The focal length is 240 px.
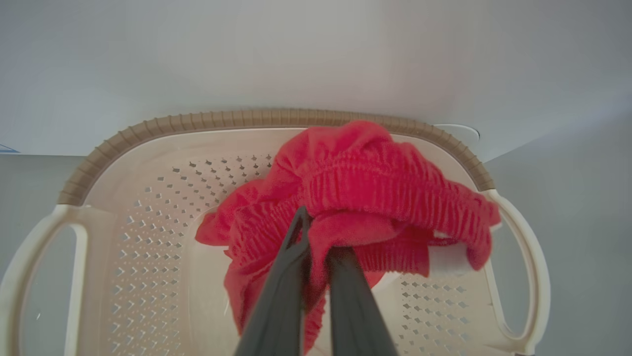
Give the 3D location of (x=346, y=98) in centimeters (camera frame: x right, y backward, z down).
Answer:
(2.4, -19.3, -7.5)

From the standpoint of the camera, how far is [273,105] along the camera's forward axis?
195mm

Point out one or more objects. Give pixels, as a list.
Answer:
- garment (375,188)
- basket (247,117)

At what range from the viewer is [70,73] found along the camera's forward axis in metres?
0.15

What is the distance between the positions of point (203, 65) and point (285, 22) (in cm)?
6.3

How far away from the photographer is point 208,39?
0.13 m

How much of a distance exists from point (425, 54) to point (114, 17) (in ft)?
0.58

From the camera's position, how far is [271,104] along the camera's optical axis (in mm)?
194

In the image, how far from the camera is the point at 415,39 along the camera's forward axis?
0.14 m

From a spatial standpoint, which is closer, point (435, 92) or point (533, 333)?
point (533, 333)

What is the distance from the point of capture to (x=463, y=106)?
210mm

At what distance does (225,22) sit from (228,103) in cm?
7.3

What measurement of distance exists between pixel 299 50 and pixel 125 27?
9.5 cm

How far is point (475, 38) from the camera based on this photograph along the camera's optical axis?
0.14 metres

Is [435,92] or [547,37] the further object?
[435,92]

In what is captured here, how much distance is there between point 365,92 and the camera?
187 millimetres

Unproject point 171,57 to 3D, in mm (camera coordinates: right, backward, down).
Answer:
(-90, -144, -83)
